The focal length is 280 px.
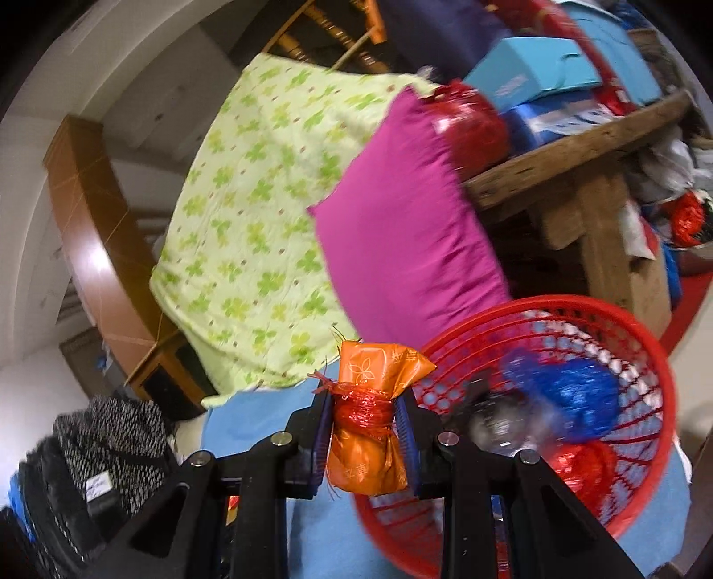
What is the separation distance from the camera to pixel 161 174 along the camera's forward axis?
2.36m

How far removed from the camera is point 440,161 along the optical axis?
0.780ft

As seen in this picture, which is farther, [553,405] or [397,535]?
[553,405]

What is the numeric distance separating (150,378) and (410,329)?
133.6cm

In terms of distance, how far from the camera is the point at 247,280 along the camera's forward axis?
43.17 inches

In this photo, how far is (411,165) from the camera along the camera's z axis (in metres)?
0.25

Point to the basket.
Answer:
(651, 356)

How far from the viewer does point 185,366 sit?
108.9 cm

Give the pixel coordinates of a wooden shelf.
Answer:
[575, 152]

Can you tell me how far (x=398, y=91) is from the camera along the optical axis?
47.1cm

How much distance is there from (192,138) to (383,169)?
11.348ft

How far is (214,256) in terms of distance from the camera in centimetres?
108.6

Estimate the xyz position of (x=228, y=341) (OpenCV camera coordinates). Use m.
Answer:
(-0.542, 0.108, 1.028)

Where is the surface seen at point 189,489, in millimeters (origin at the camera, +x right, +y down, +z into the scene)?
(-46, 46, 51)

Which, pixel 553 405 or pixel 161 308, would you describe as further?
pixel 161 308

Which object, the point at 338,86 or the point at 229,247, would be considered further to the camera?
the point at 229,247

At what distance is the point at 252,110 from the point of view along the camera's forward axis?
933 mm

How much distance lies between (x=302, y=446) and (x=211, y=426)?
0.92 meters

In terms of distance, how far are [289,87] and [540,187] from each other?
39.19 inches
